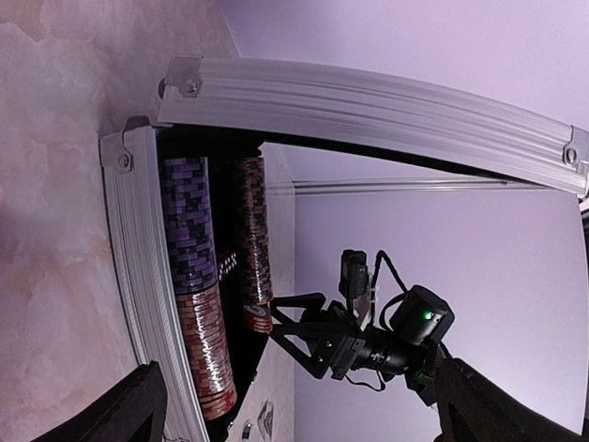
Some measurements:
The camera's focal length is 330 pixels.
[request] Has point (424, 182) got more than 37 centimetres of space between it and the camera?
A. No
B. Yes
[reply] B
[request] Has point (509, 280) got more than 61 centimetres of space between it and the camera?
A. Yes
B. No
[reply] A
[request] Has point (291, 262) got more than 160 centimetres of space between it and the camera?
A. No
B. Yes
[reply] A
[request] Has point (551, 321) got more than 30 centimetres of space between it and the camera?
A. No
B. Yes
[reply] B
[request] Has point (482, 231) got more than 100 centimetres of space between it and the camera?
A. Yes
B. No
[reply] B
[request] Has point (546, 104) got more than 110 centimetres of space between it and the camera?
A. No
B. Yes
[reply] A
